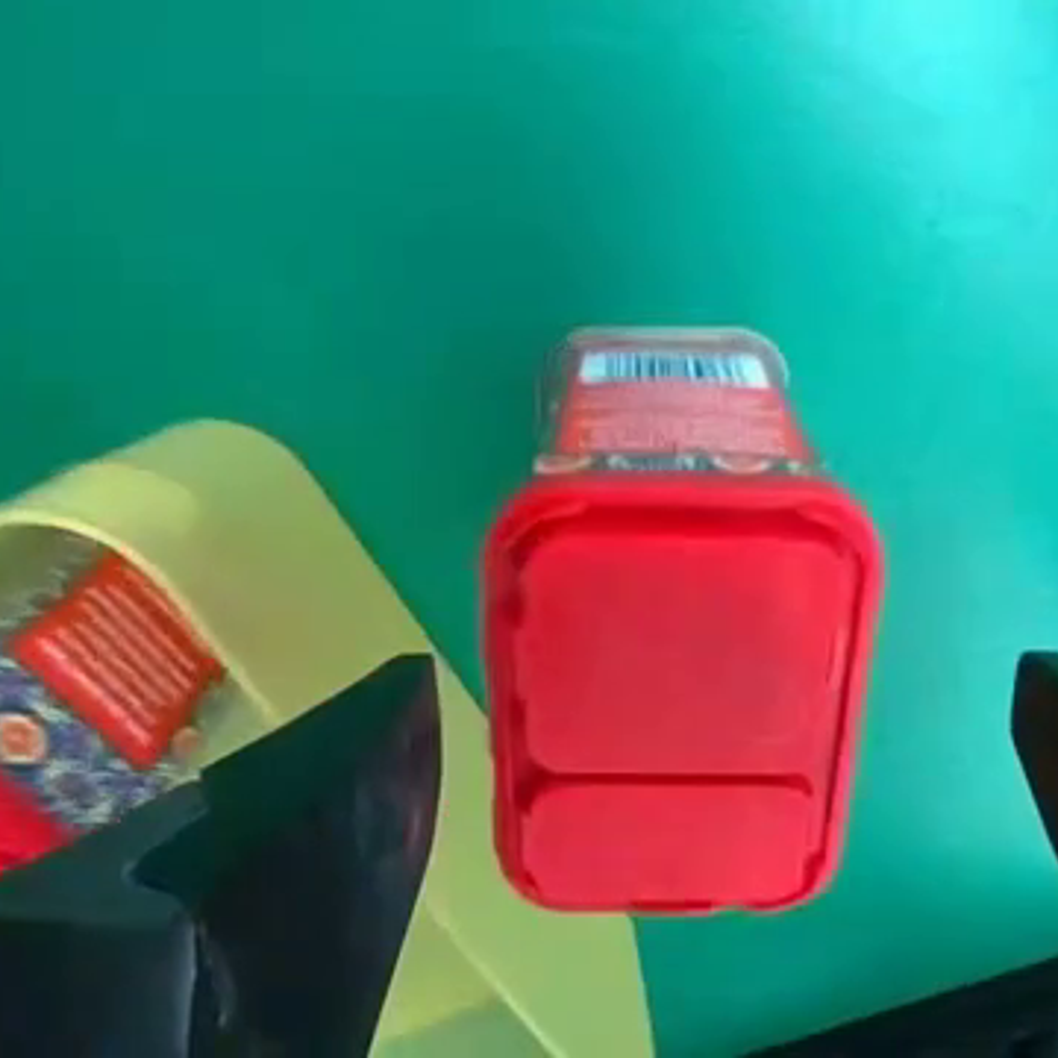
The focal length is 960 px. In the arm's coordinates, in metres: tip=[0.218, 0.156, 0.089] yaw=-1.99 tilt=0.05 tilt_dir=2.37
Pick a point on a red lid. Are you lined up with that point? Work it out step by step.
Red lid: at (680, 586)
Spot straight below the gripper: (734, 648)
Offset right in the picture ≈ -0.007 m
Offset up in the picture ≈ 0.009 m
Picture right, in the arm's axes = (cos(yaw), sin(yaw)) = (cos(-1.99), sin(-1.99)) = (-0.407, -0.913)
Picture up, in the arm's axes = (-sin(yaw), cos(yaw)) = (0.913, -0.407)
Move = offset right × picture right + offset up × picture up = -0.007 × (-0.407, -0.913) + 0.009 × (0.913, -0.407) = (0.011, 0.003) m
New position = tip + move = (0.218, 0.156) + (0.011, 0.003) = (0.229, 0.159) m
Distance to move = √(0.011² + 0.003²) = 0.011 m
Lined up (within 0.02 m)? 0.011 < 0.02, so yes
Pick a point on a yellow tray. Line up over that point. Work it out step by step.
Yellow tray: at (204, 501)
Spot straight below the gripper: (734, 648)
Offset right in the picture ≈ -0.084 m
Offset up in the picture ≈ 0.004 m
Picture right, in the arm's axes = (cos(yaw), sin(yaw)) = (cos(-1.99), sin(-1.99)) = (-0.407, -0.913)
Picture up, in the arm's axes = (-sin(yaw), cos(yaw)) = (0.913, -0.407)
Move = offset right × picture right + offset up × picture up = -0.084 × (-0.407, -0.913) + 0.004 × (0.913, -0.407) = (0.038, 0.075) m
New position = tip + move = (0.218, 0.156) + (0.038, 0.075) = (0.256, 0.231) m
Distance to move = √(0.038² + 0.075²) = 0.084 m
Lined up before the move (within 0.02 m)? 0.084 ≥ 0.02, so no
